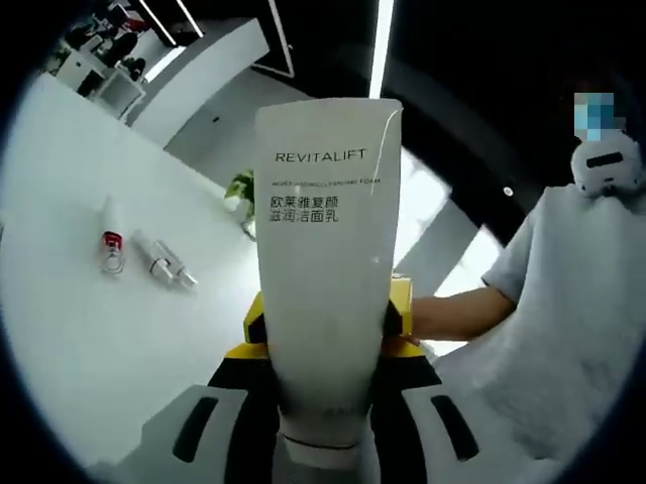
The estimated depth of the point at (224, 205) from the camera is 1.16 m.
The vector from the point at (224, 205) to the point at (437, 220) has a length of 2.55 m.
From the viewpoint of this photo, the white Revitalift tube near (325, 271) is 0.07 m away.
